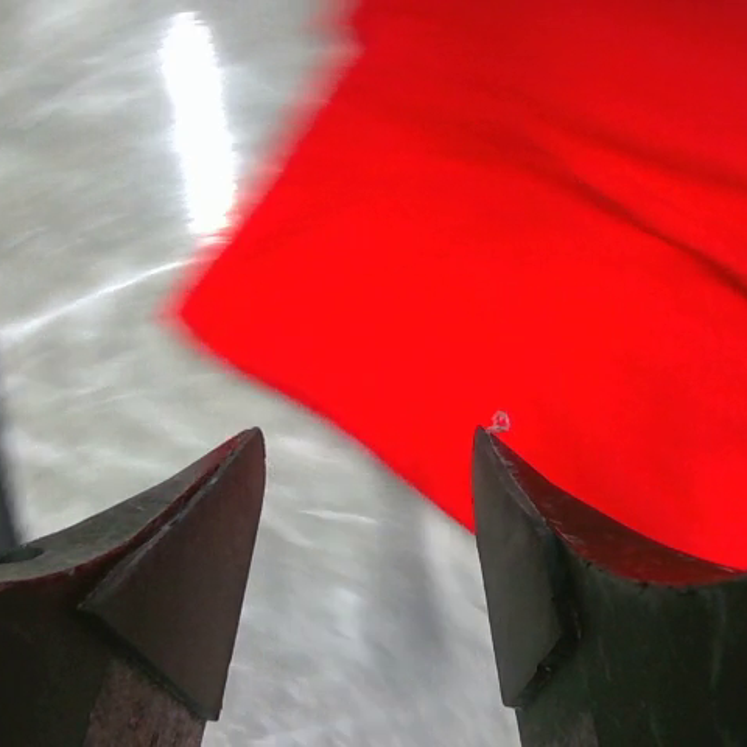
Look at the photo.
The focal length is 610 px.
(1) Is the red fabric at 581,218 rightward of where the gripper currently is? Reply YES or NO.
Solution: YES.
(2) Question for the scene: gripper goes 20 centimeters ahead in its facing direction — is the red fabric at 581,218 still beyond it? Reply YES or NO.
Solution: NO.
